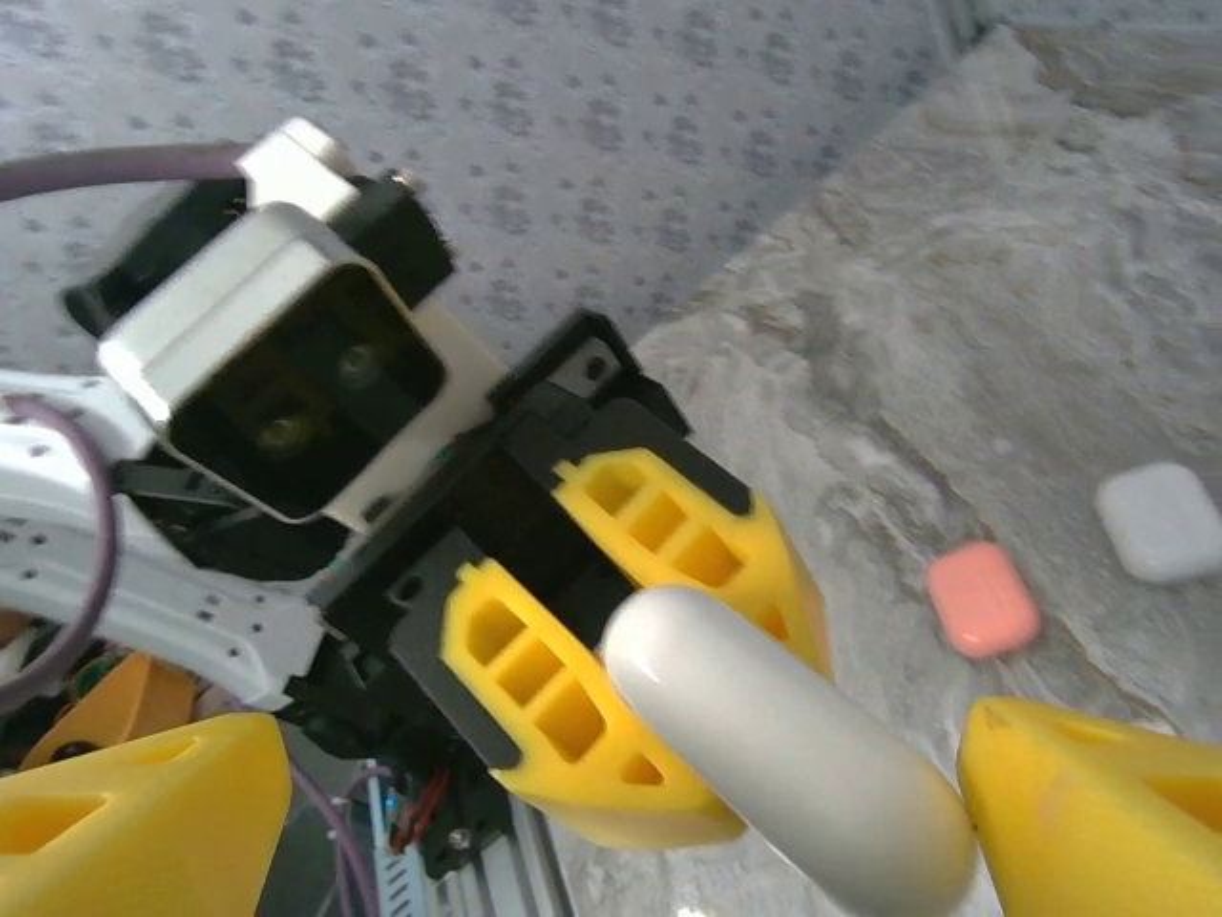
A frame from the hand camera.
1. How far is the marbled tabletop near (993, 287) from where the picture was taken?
Roughly 20.3 inches from the viewpoint.
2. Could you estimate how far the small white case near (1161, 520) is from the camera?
Somewhere near 13.7 inches.
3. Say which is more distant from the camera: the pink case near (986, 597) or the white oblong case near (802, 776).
That would be the pink case.
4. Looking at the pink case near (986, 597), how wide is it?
1.8 inches, roughly.
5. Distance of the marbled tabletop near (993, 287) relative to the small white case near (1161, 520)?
It's about 8.8 inches.
